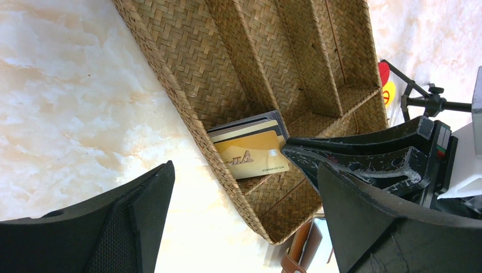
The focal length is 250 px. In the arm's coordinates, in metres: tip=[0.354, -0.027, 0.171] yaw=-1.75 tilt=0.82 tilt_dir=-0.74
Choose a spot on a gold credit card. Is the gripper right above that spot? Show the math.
Gold credit card: at (250, 153)
Going straight down, the gripper lands at: (178, 129)
Gap right in the picture ~ 0.060 m
Gap up in the picture ~ -0.022 m
Picture right, in the arm's axes = (cos(yaw), sin(yaw)) = (cos(-1.75), sin(-1.75)) = (-0.178, -0.984)
Picture up, in the arm's axes = (-sin(yaw), cos(yaw)) = (0.984, -0.178)
Move = gap right * picture right + gap up * picture up = 0.060 * (-0.178, -0.984) + (-0.022) * (0.984, -0.178) = (-0.032, -0.055) m
New position = tip + move = (0.354, -0.027) + (-0.032, -0.055) = (0.322, -0.082) m
Distance to move = sqrt((-0.032)**2 + (-0.055)**2) = 0.064 m
Lined up (within 0.02 m)? 0.064 >= 0.02, so no
